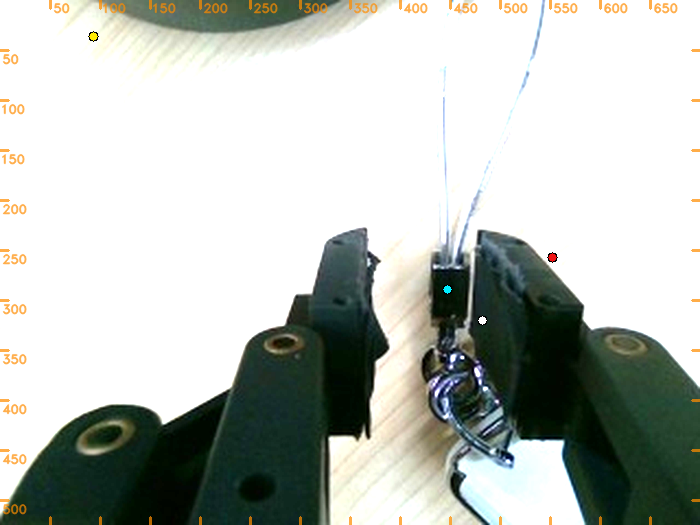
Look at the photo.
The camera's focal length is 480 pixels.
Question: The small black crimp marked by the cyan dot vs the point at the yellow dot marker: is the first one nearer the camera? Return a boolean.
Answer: True

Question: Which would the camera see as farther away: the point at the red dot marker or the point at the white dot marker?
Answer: The point at the red dot marker

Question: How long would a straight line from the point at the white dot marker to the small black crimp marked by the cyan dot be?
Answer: Approximately 1.0 cm

